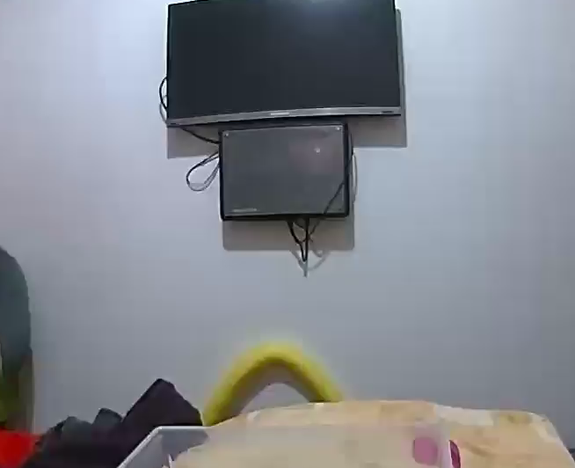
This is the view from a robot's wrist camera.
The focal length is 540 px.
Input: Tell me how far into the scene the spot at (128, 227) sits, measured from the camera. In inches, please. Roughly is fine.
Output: The spot at (128, 227) sits 70 inches from the camera.
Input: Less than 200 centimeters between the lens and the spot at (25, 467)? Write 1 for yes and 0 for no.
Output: 1
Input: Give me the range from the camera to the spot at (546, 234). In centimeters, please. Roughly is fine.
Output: Along the camera's viewing axis, the spot at (546, 234) is 161 centimeters out.
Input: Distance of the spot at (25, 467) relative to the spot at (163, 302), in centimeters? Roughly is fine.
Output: The spot at (163, 302) and the spot at (25, 467) sit about 89 centimeters from each other.
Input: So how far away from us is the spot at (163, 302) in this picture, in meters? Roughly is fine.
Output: In camera coordinates, the spot at (163, 302) has a depth of 1.76 meters.
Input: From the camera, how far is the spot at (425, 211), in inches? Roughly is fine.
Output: From the lens, the spot at (425, 211) is about 65 inches away.
